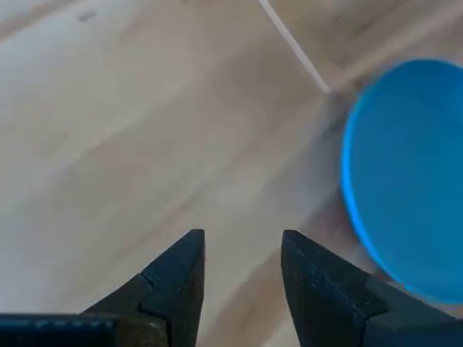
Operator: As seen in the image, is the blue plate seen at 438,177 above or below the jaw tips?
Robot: above
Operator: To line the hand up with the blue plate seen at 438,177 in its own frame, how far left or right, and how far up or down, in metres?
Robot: right 0.188; down 0.044
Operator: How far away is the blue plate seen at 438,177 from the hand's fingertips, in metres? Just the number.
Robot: 0.278
